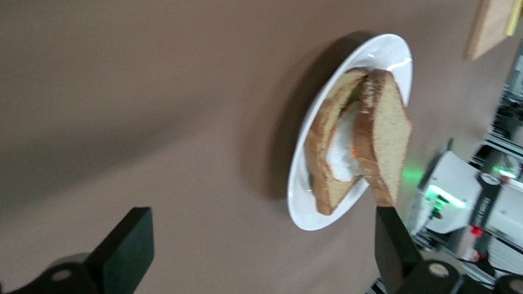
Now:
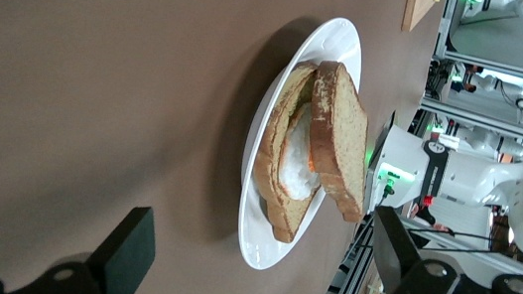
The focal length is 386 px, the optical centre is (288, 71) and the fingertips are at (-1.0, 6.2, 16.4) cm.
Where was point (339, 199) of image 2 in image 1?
[375, 185]
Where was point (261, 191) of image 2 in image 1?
[310, 167]
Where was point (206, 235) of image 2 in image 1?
[264, 190]
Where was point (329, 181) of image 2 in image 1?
[366, 165]
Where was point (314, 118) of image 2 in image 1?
[359, 111]
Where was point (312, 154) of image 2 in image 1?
[355, 141]
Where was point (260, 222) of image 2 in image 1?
[306, 193]
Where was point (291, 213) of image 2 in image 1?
[332, 190]
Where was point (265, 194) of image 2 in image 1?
[313, 169]
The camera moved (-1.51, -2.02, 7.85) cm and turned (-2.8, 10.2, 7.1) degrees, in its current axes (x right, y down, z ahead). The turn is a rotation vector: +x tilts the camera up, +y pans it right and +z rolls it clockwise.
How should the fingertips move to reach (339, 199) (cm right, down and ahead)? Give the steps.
In image 1: (375, 185)
Lens distortion: small
With the camera's turn undone = (375, 185) rotated by (2.8, -10.2, -7.1) degrees = (316, 155)
Disparity in y = 155 − 199 = -44 px
Pixels from centre = 155 − 71 = 84 px
Depth = (focal length × move down − pixels from centre × move ahead) / disparity = (386 × (-2.02) − 84 × 7.85) / (-44) = (-779.72 − 659.4) / (-44) = -1439.12 / (-44) = 32.7 cm
Right of the camera = (x − centre x) × depth / focal length = (339 − 288) × 32.7 / 386 = 4.3 cm
Down from the camera = (y − centre y) × depth / focal length = (199 − 71) × 32.7 / 386 = 10.8 cm
From the fingertips = (right, down, depth) − fingertips = (4.3, 10.8, 32.7) − (-1.0, 6.2, 16.4) = (5.3, 4.6, 16.3) cm
Would closing now pinch that exact spot? no
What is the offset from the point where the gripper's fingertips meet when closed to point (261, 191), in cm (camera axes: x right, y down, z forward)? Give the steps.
In image 1: (310, 167)
Lens distortion: small
With the camera's turn undone = (310, 167) rotated by (2.8, -10.2, -7.1) degrees = (252, 148)
Disparity in y = 148 − 191 = -43 px
Pixels from centre = 148 − 71 = 77 px
Depth = (focal length × move down − pixels from centre × move ahead) / disparity = (386 × (-2.02) − 77 × 7.85) / (-43) = (-779.72 − 604.45) / (-43) = -1384.17 / (-43) = 32.2 cm
Right of the camera = (x − centre x) × depth / focal length = (261 − 288) × 32.2 / 386 = -2.3 cm
Down from the camera = (y − centre y) × depth / focal length = (191 − 71) × 32.2 / 386 = 10.0 cm
From the fingertips = (right, down, depth) − fingertips = (-2.3, 10.0, 32.2) − (-1.0, 6.2, 16.4) = (-1.3, 3.8, 15.8) cm
Would closing now pinch that exact spot? no
